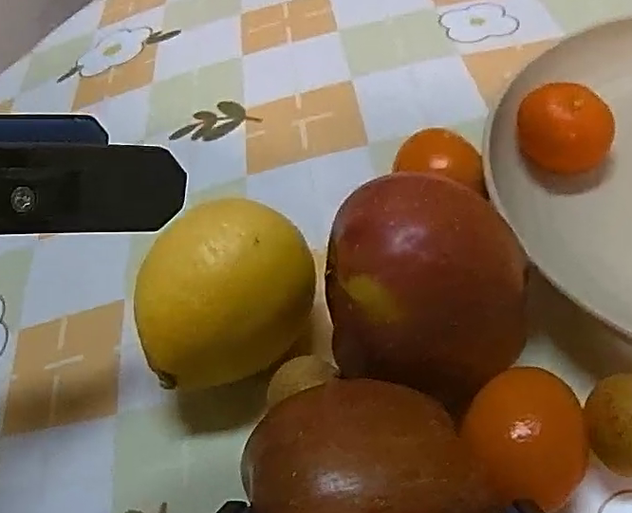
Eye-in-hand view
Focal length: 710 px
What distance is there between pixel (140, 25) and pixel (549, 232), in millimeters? 342 mm.
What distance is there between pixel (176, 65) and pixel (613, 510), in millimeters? 339 mm.
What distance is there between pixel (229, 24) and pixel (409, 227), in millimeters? 287 mm.
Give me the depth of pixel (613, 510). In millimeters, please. 174 mm.
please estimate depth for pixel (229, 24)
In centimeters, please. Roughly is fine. 43 cm.
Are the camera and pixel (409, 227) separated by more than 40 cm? No.
